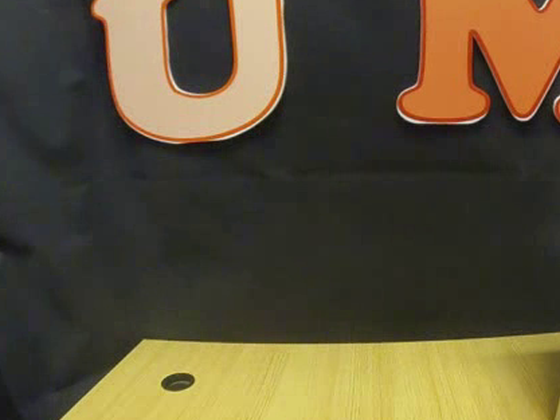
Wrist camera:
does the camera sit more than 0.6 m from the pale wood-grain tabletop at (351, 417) No
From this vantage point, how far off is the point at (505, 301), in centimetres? 57 cm.
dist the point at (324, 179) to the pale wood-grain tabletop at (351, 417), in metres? Somewhere around 0.35 m.
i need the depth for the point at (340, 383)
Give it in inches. The camera is 22 in from the point at (340, 383).
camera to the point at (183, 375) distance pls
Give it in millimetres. Roughly 599 mm.
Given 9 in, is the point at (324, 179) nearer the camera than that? No
